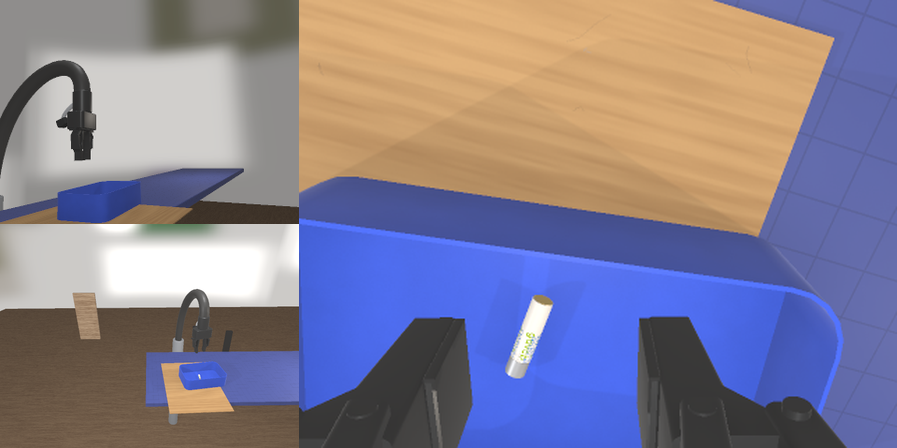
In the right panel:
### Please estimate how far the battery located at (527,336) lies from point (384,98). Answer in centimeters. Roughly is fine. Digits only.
13

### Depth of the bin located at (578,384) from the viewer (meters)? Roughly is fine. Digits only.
0.29

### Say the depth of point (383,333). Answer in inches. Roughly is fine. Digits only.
11

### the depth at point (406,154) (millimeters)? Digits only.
256

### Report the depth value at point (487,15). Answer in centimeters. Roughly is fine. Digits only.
24

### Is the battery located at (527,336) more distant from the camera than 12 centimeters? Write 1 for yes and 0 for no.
1

